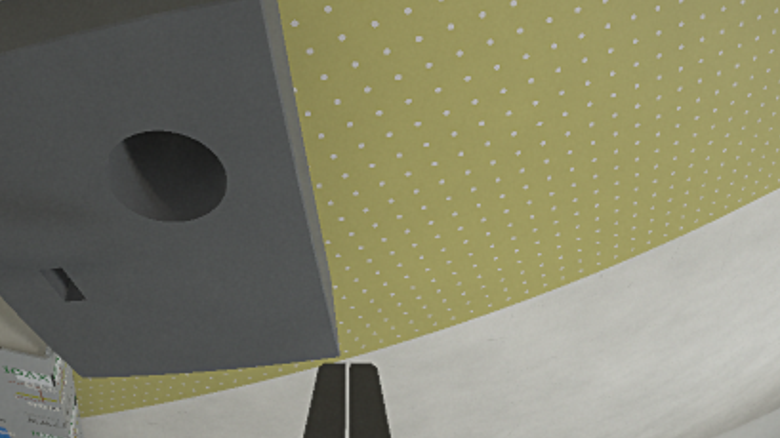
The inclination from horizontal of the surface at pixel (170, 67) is 0°.
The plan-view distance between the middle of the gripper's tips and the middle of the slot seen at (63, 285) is 8 cm.
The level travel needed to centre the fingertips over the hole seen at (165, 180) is 4 cm.
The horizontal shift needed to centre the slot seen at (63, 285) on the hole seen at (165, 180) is 5 cm.
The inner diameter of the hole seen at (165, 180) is 3 cm.
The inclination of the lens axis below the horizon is 41°.
